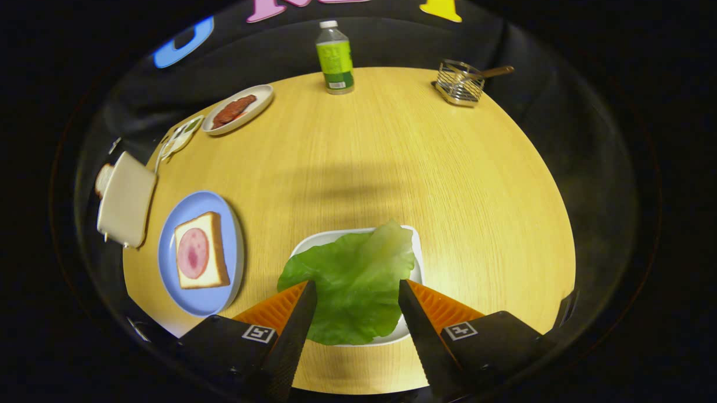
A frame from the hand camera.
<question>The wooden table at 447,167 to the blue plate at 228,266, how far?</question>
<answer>roughly 33.5 centimeters</answer>
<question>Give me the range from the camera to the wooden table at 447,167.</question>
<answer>roughly 24.5 centimeters</answer>
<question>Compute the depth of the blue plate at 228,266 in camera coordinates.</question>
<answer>roughly 19.4 centimeters</answer>
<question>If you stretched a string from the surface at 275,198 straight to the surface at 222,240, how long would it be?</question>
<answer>roughly 10.4 centimeters</answer>
